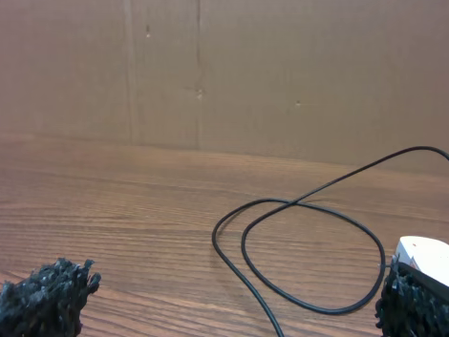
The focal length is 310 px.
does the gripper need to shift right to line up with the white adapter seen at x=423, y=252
yes
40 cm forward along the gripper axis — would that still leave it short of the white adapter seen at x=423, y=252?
no
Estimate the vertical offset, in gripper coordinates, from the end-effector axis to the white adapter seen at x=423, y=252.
down 13.9 cm
